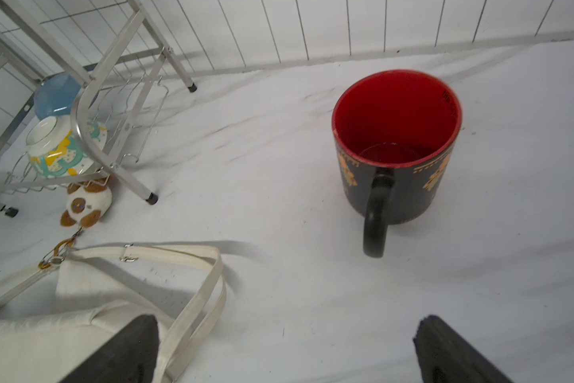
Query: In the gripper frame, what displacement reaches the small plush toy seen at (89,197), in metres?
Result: left by 0.30 metres / down by 0.12 metres / forward by 0.28 metres
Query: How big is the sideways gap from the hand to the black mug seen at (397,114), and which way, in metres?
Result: right by 0.11 metres
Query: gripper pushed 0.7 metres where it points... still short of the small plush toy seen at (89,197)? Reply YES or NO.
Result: NO
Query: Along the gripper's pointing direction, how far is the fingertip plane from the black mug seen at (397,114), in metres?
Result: 0.21 metres
